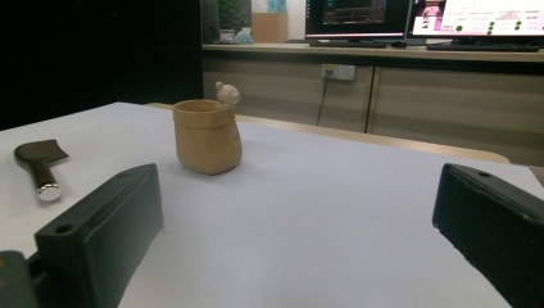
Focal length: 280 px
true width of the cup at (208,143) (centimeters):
7.5
